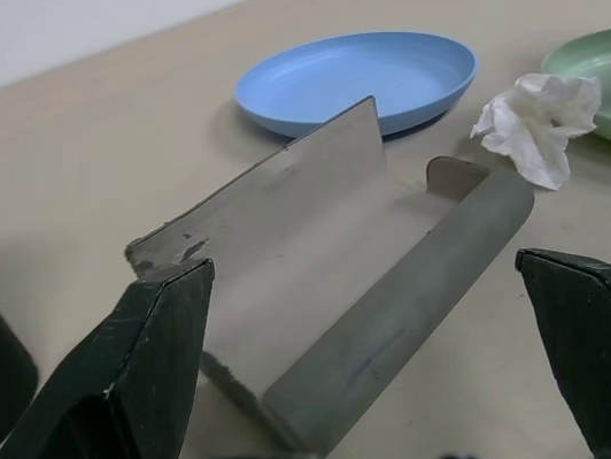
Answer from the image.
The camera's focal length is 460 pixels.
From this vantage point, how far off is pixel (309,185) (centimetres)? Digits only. 22.5
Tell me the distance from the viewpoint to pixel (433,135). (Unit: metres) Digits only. 0.298
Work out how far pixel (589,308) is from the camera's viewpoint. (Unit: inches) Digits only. 3.0
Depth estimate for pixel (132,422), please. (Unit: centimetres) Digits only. 6.2
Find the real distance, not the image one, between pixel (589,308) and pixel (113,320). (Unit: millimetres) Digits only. 79
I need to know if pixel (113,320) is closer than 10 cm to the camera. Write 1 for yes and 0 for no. 1
